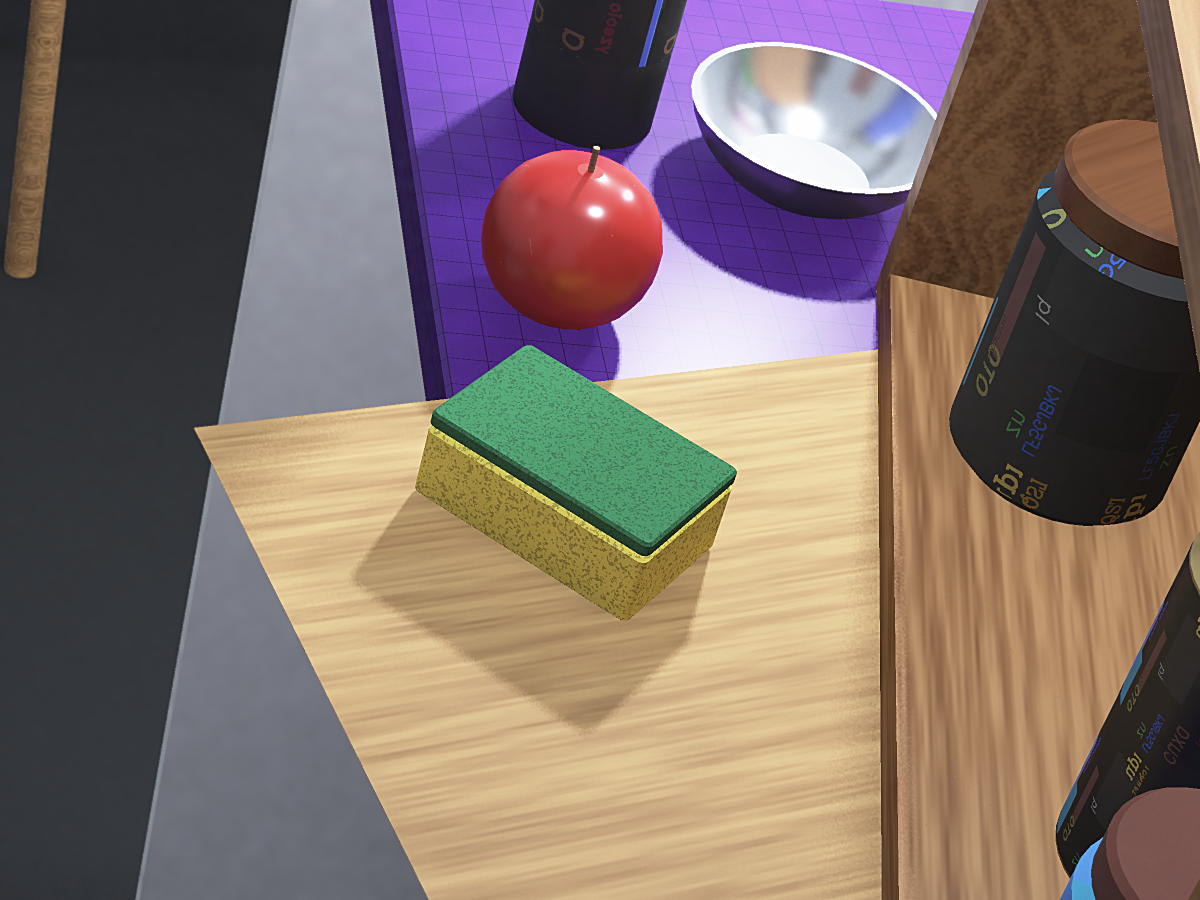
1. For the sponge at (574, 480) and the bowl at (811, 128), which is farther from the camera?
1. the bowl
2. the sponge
1.
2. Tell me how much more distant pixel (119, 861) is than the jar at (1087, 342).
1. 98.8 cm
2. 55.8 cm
1.
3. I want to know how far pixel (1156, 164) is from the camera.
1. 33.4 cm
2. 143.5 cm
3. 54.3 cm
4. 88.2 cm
4.
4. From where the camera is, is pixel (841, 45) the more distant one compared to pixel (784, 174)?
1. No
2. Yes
2.
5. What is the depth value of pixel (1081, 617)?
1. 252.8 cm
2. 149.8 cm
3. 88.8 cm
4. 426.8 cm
3.
